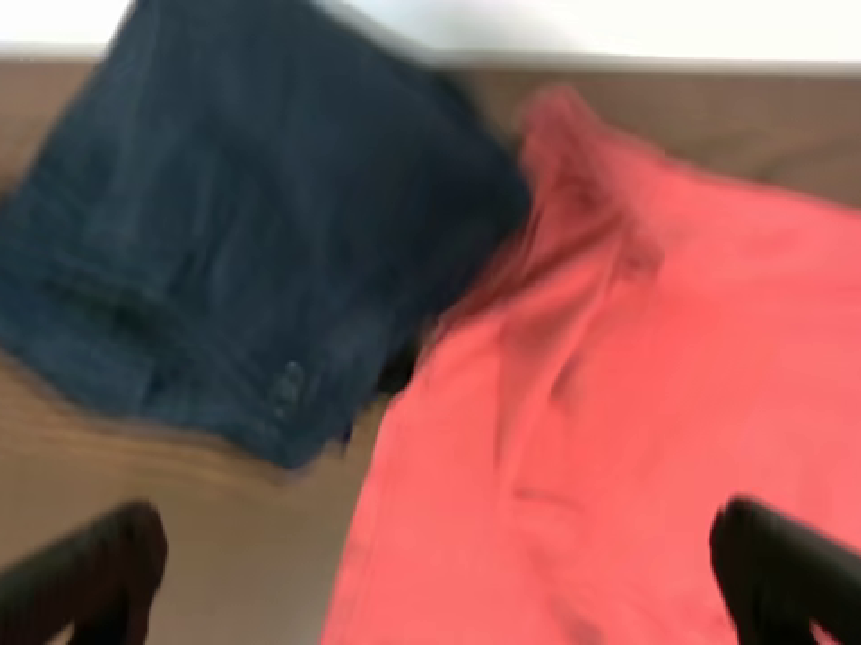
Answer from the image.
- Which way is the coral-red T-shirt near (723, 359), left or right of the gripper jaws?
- right
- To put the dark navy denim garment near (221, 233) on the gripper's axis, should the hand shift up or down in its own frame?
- down
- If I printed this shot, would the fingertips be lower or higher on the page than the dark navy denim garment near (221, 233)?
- lower
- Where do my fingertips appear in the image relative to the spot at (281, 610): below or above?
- above
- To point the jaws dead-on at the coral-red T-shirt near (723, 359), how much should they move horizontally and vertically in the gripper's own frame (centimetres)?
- 19.2 cm right; 12.3 cm down
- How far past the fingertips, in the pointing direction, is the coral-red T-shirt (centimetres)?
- 27.3 cm
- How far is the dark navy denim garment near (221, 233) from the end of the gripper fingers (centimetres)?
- 27.8 cm
